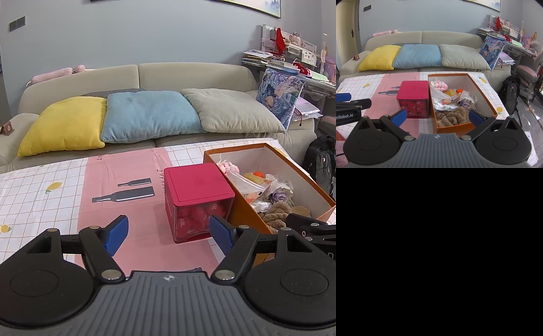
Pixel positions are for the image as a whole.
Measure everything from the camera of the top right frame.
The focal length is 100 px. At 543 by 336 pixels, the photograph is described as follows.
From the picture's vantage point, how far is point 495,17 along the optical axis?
45.78 inches

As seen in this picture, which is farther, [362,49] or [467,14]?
[362,49]

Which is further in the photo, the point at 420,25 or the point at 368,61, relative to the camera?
the point at 420,25

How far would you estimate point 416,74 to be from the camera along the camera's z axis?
67.5cm

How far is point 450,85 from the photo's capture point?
527 millimetres

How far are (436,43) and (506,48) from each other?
104.0 centimetres

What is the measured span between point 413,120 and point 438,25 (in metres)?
1.458

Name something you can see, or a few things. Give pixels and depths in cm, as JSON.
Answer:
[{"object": "brown plush towel", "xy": [451, 117], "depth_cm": 31.7}, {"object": "red lid", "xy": [413, 89], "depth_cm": 36.7}, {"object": "pink knitted toy", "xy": [440, 85], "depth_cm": 46.7}, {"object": "sofa", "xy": [450, 37], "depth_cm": 129.1}, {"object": "purple flower", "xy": [464, 104], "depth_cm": 39.0}, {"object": "black backpack", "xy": [510, 93], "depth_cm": 77.7}]

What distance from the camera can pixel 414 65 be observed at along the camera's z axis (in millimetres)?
745

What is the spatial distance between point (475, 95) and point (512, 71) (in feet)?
6.022

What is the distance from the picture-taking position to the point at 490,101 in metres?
0.491

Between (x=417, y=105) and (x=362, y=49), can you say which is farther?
(x=362, y=49)

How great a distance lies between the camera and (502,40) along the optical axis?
92.9 centimetres

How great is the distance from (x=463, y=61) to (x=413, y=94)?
1.805 ft

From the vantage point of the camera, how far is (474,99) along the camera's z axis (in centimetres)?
42.8

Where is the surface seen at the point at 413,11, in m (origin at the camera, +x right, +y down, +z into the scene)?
(-0.381, -1.185, 1.130)

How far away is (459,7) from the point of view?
1137mm

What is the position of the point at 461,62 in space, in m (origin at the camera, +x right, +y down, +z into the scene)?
(0.183, -0.197, 0.745)
